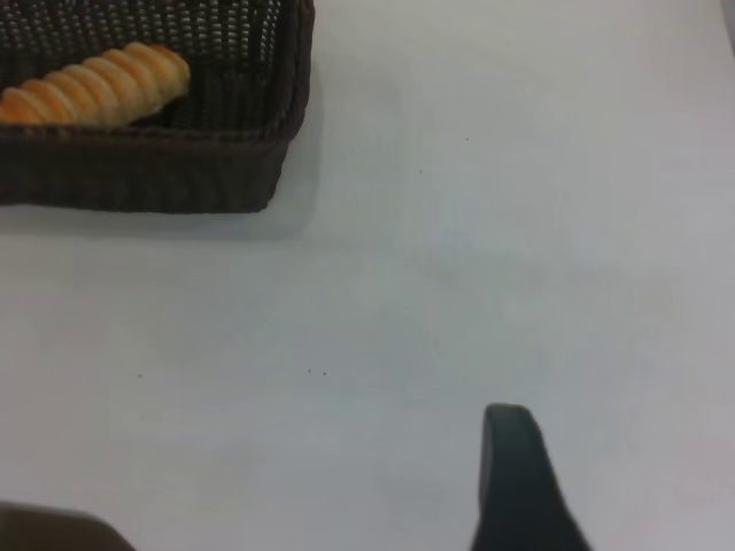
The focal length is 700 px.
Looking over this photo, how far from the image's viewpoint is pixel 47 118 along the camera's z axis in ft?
1.513

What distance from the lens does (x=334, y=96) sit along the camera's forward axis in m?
0.579

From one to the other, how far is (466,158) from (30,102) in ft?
1.030

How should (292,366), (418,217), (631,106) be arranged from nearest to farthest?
(292,366), (418,217), (631,106)

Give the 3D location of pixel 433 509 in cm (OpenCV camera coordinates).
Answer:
(4.3, 13.5, 41.5)

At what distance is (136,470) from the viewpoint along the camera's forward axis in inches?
16.44

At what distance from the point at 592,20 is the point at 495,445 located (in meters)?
0.625

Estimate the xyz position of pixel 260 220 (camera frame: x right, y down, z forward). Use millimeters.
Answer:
(-74, -45, 513)

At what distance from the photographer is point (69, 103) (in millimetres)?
471

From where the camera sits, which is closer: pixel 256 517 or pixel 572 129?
pixel 256 517

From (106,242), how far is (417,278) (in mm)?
221

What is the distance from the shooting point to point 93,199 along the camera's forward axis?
19.26 inches

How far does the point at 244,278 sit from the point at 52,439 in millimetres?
156

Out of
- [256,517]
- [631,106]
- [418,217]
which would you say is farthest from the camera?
[631,106]

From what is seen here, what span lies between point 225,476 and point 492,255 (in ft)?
0.785

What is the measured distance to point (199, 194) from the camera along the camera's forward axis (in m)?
0.477

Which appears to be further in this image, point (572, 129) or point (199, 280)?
point (572, 129)

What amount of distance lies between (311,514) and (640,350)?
0.243 meters

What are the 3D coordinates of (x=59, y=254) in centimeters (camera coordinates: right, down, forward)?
(-21.0, -1.9, 49.0)

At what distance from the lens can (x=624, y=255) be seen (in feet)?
1.684

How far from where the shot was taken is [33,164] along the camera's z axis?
0.448m

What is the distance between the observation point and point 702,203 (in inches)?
21.33

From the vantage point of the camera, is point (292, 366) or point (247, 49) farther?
point (247, 49)
